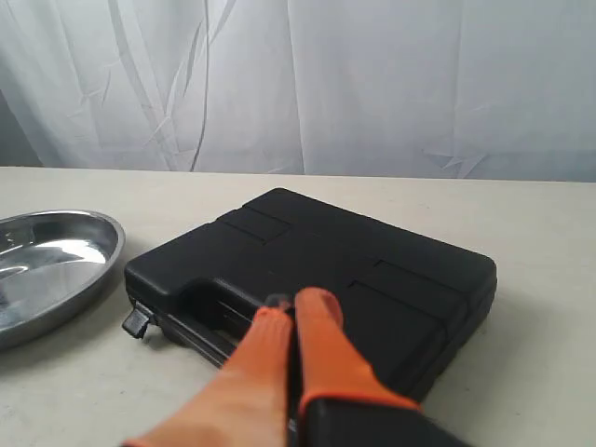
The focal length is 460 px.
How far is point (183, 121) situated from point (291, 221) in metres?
0.464

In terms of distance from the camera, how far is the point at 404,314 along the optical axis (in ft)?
1.094

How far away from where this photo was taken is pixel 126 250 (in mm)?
567

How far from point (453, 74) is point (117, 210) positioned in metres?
0.527

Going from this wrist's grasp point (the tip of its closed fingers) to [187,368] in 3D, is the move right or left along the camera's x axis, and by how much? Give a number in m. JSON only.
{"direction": "left", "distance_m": 0.088}

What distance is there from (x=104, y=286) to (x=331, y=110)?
448 millimetres

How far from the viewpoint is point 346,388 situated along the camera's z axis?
0.075 m

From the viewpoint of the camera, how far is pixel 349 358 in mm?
85

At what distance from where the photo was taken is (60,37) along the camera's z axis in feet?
2.778

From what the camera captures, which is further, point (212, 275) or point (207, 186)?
point (207, 186)

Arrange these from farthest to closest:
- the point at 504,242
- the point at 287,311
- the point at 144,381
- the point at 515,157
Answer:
1. the point at 515,157
2. the point at 504,242
3. the point at 144,381
4. the point at 287,311

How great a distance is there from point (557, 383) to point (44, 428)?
1.221 ft

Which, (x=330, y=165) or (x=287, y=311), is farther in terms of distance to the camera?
(x=330, y=165)

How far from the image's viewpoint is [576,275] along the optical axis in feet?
1.437

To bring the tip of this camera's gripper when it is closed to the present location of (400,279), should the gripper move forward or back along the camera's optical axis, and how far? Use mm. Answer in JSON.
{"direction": "forward", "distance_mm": 250}

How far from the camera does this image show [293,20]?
0.699 metres

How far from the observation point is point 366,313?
1.109 feet

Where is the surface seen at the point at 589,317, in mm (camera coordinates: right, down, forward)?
(245, 94, 388)

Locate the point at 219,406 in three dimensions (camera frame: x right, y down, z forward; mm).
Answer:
(-12, 30, 69)

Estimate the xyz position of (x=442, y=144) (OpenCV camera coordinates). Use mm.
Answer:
(232, -95, 731)

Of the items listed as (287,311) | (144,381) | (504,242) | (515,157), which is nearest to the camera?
(287,311)

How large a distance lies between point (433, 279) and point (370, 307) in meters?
0.062

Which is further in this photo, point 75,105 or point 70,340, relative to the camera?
point 75,105

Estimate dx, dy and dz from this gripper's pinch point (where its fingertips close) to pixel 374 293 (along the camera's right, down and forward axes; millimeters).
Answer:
(61, 37, 237)

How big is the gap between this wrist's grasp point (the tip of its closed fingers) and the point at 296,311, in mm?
18

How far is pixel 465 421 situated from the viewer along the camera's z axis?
1.026ft

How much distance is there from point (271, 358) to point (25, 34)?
0.991 m
